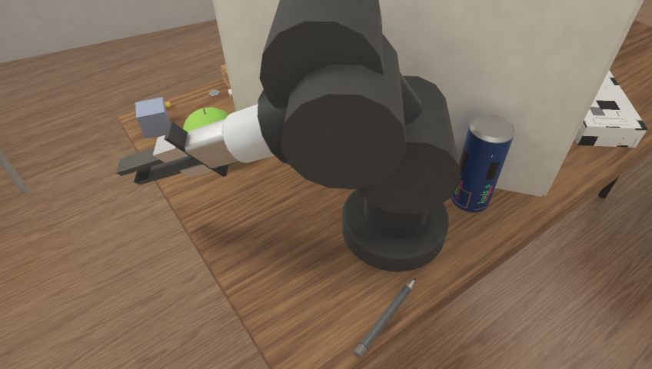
> Out of the can at pixel (482, 161) and the block at pixel (152, 117), which one is the farther away?
block
> Say how far the can at pixel (482, 161) is from the pen at pixel (383, 320). (in mm)
225
> Can you tell how far the pen at pixel (383, 320) is from the camera in mm?
492
> how far away is the point at (216, 307) from the camera in this shot
(in mm)
1392
> Depth to the point at (204, 355), please. (in mm)
1285
